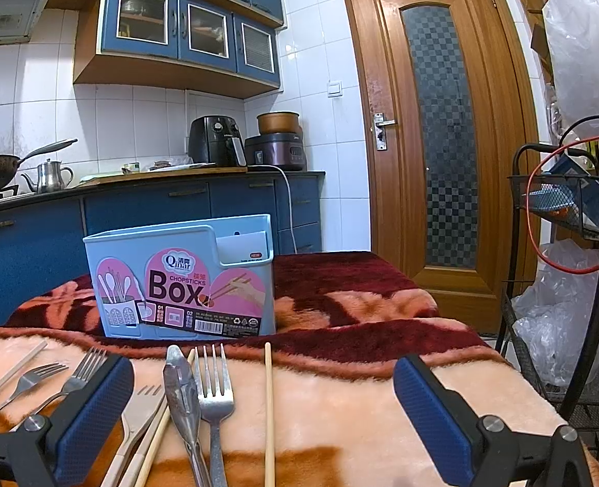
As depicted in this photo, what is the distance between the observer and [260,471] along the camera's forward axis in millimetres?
127

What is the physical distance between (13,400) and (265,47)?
1.910 metres

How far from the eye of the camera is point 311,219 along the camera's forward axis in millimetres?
1674

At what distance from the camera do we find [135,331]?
0.277m

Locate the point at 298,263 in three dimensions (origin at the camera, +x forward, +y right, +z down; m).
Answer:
(0.543, -0.002, 0.034)

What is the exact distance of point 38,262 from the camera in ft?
1.969

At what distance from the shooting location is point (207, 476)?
0.386ft

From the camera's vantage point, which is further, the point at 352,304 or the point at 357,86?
the point at 357,86

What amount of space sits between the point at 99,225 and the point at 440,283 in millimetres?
1411

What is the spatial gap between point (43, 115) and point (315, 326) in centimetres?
136.1

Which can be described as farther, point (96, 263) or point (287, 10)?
point (287, 10)

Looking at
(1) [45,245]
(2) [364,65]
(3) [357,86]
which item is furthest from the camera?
(3) [357,86]

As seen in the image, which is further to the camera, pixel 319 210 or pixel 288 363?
pixel 319 210

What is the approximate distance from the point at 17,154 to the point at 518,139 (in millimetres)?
2091

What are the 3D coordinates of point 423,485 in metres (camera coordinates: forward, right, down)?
(0.109, 0.064, 0.112)

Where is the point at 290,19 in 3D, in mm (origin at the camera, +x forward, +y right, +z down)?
(1580, -11, -1369)

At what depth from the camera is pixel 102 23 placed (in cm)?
81.1

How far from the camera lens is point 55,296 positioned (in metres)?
0.392

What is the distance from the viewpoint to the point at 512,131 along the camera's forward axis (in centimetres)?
111.1

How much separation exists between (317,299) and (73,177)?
48.74 inches

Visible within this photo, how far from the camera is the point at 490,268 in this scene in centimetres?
128.0

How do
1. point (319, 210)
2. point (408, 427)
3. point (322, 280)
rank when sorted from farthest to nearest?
1. point (319, 210)
2. point (322, 280)
3. point (408, 427)

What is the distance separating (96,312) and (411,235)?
135.5 cm
